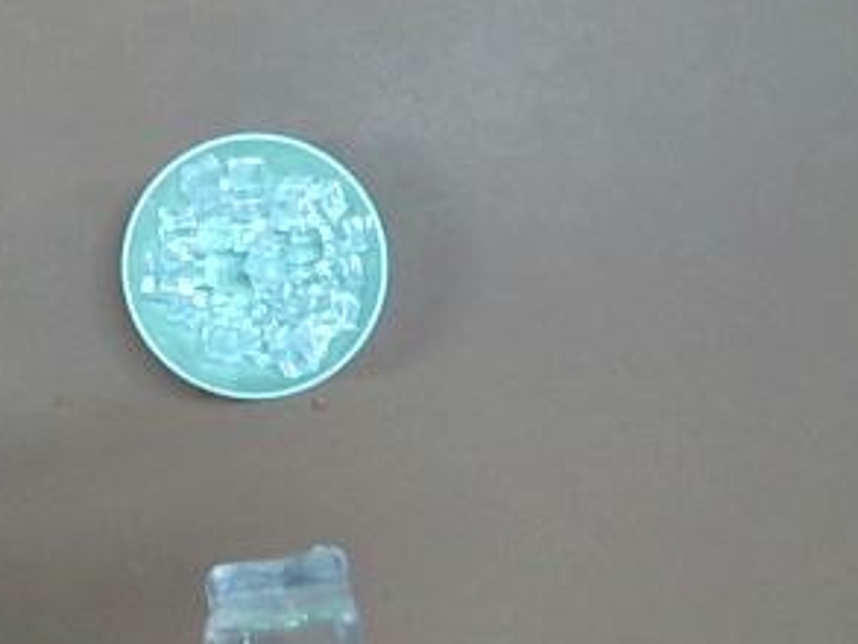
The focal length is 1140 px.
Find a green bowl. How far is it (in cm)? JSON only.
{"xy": [288, 156], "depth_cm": 58.5}
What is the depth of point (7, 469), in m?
0.64
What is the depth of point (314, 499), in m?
0.64
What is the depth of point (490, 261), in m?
0.63
